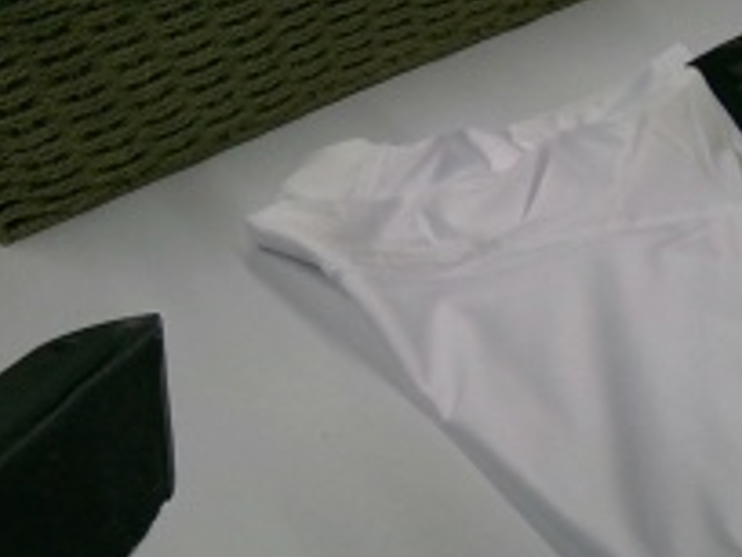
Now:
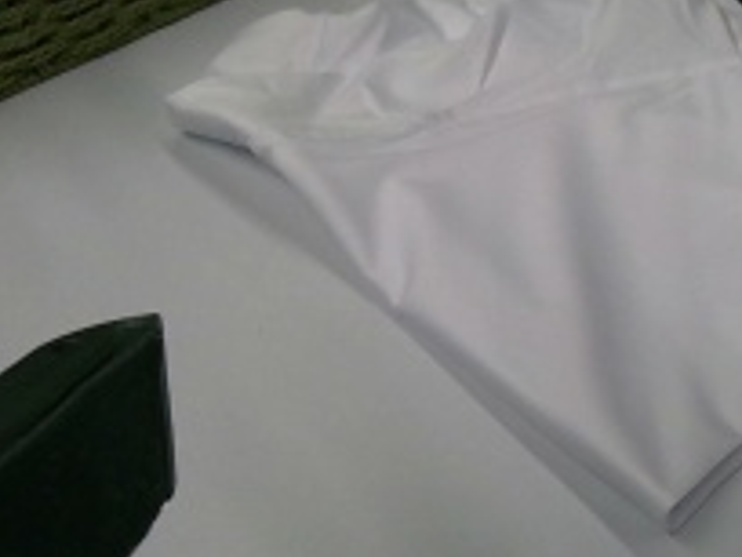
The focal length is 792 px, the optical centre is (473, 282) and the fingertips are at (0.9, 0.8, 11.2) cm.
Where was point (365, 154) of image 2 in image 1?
[422, 280]
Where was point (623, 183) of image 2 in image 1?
[649, 316]
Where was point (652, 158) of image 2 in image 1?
[675, 293]
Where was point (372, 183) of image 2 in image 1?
[428, 307]
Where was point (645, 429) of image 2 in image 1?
[663, 546]
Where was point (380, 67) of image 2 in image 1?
[434, 195]
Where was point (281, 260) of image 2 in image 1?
[345, 371]
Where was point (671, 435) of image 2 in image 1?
[686, 552]
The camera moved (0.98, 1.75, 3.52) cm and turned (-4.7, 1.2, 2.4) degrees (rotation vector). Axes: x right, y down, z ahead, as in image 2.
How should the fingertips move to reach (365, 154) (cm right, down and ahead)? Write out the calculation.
Match in image 1: (422, 280)
Lens distortion: small
Without the rotation = (422, 280) rotated by (4.7, -1.2, -2.4) degrees = (404, 217)
Shift in y = 217 - 154 = 63 px
Pixels from centre = 217 - 282 = -65 px
Depth = (focal length × move down - pixels from centre × move ahead) / shift = (792 × 1.75 - (-65) × 3.52) / 63 = (1386 - (-228.8)) / 63 = 1614.8 / 63 = 25.6 cm
Right of the camera = (x - centre x) × depth / focal length = (365 - 473) × 25.6 / 792 = -3.5 cm
Down from the camera = (y - centre y) × depth / focal length = (154 - 282) × 25.6 / 792 = -4.1 cm
Offset = (right, down, depth) - fingertips = (-3.5, -4.1, 25.6) - (0.9, 0.8, 11.2) = (-4.4, -4.9, 14.4) cm
If I closed now, would that point be between the fingertips? no
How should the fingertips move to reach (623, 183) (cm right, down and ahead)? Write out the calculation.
Match in image 1: (649, 316)
Lens distortion: small
Without the rotation = (649, 316) rotated by (4.7, -1.2, -2.4) degrees = (632, 244)
Shift in y = 244 - 183 = 61 px
Pixels from centre = 244 - 282 = -38 px
Depth = (focal length × move down - pixels from centre × move ahead) / shift = (792 × 1.75 - (-38) × 3.52) / 61 = (1386 - (-133.76)) / 61 = 1519.76 / 61 = 24.9 cm
Right of the camera = (x - centre x) × depth / focal length = (623 - 473) × 24.9 / 792 = 4.7 cm
Down from the camera = (y - centre y) × depth / focal length = (183 - 282) × 24.9 / 792 = -3.1 cm
Offset = (right, down, depth) - fingertips = (4.7, -3.1, 24.9) - (0.9, 0.8, 11.2) = (3.8, -3.9, 13.7) cm
If I closed now, would that point be between the fingertips? no
